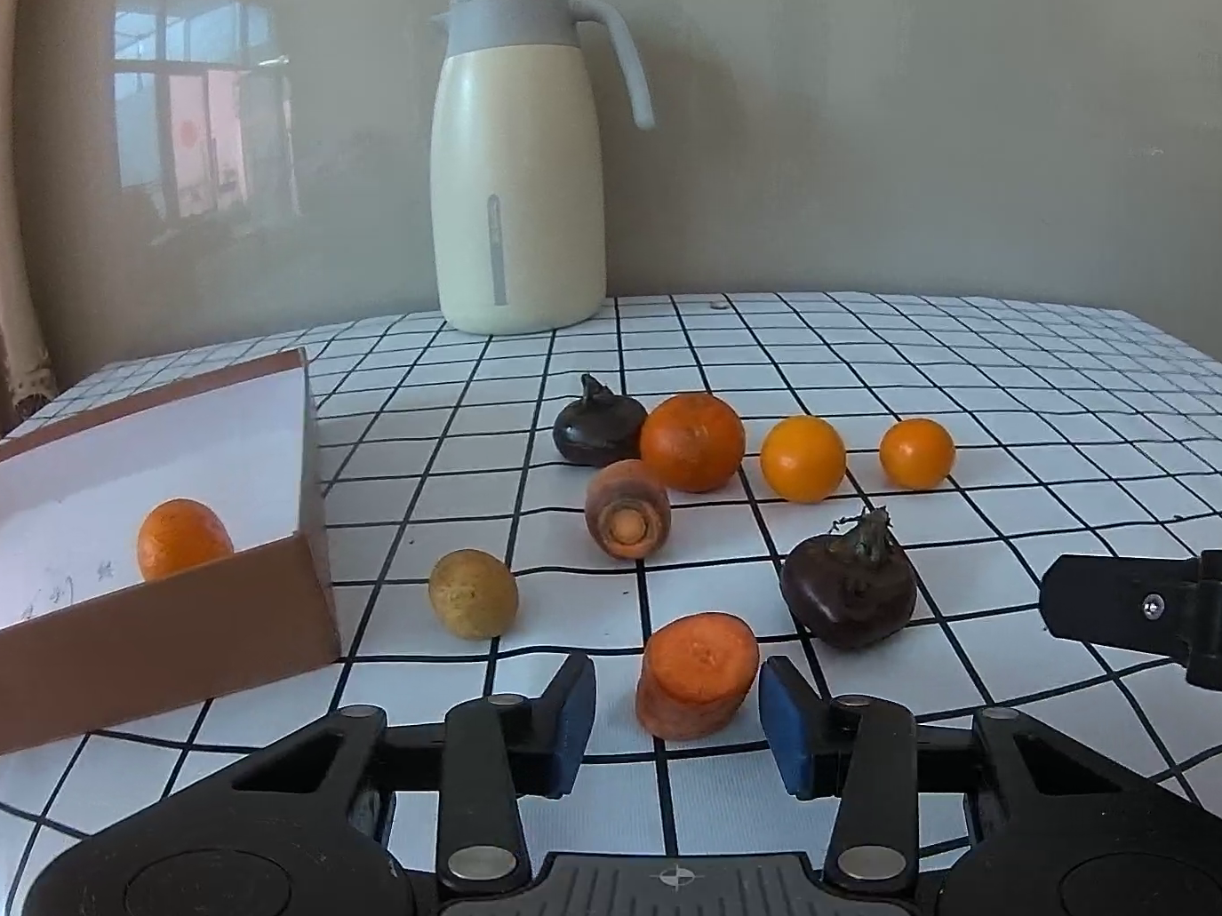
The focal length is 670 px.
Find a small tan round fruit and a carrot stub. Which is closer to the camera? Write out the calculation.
Small tan round fruit: at (473, 589), depth ≈ 18.4 cm
Carrot stub: at (700, 661), depth ≈ 14.4 cm
Comparison: 14.4 < 18.4
Answer: carrot stub
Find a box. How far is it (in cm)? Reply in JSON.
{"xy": [241, 457], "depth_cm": 29.9}
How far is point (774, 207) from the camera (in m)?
0.55
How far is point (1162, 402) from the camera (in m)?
0.38
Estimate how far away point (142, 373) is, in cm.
46.1
